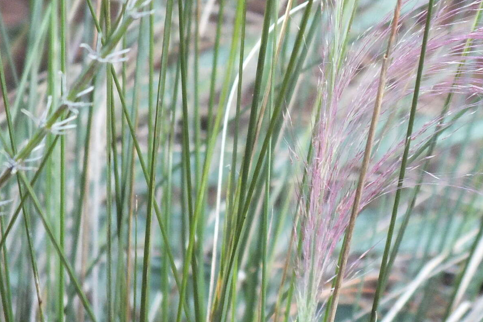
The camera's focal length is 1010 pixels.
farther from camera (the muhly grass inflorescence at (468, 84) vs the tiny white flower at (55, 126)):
the muhly grass inflorescence
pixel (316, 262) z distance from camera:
0.388 m
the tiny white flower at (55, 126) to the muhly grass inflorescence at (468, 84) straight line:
0.156 m
